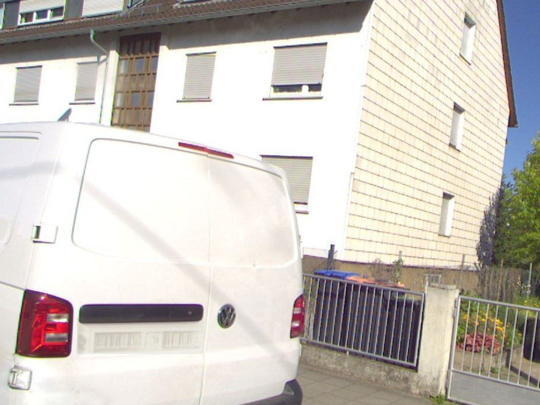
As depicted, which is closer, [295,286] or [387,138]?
[295,286]

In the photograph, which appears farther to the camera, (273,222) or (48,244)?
(273,222)

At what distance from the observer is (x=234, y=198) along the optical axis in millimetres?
3421

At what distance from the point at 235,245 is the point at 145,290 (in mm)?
611

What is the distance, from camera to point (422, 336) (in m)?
5.88

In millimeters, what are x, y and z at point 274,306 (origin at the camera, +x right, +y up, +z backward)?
(30, -617, -3581)

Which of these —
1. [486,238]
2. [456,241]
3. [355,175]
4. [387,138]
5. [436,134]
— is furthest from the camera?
[486,238]

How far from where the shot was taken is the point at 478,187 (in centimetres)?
2003

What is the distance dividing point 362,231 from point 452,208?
19.3 ft

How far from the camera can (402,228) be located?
1558cm

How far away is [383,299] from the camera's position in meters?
6.19

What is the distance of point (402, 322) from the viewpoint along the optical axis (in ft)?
20.1

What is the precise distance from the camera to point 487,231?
21230 mm

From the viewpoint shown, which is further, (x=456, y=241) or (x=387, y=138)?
(x=456, y=241)

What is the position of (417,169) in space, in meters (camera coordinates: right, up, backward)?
(4.17, 0.92, -16.03)

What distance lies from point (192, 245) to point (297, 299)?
0.87 meters

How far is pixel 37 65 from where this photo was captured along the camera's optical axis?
22.4 meters

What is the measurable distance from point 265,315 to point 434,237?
48.4ft

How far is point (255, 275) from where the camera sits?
11.3 ft

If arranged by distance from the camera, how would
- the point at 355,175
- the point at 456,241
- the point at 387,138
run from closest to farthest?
the point at 355,175 < the point at 387,138 < the point at 456,241

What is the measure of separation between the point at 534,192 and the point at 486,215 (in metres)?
3.60

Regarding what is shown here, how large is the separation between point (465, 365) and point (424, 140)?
9.95 metres

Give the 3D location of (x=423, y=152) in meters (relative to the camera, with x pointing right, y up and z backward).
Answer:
(4.39, 1.38, -16.27)
